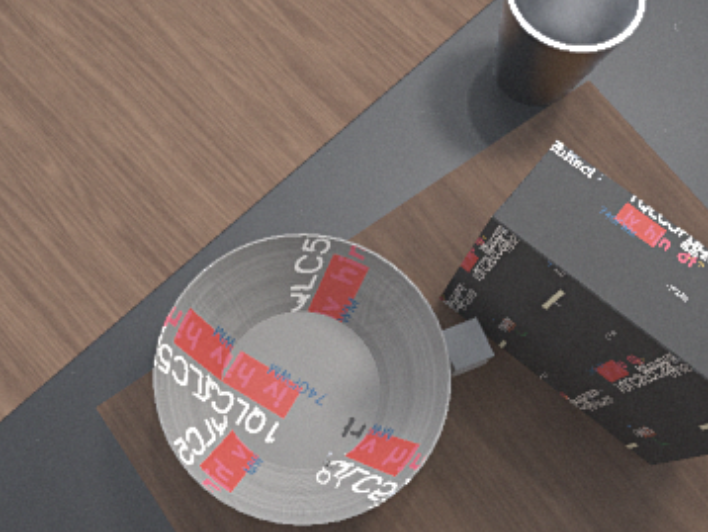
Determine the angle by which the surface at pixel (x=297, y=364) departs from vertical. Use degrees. 90
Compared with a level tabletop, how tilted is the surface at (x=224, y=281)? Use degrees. 57
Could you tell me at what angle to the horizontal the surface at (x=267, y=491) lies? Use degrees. 54
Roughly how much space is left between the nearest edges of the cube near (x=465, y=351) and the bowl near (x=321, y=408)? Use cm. 1.9
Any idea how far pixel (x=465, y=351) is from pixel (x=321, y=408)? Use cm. 9.3
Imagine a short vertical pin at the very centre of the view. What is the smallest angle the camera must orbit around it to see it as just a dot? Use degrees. 21
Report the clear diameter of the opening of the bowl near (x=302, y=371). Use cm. 16.2
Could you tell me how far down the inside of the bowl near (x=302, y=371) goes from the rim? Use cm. 4.5
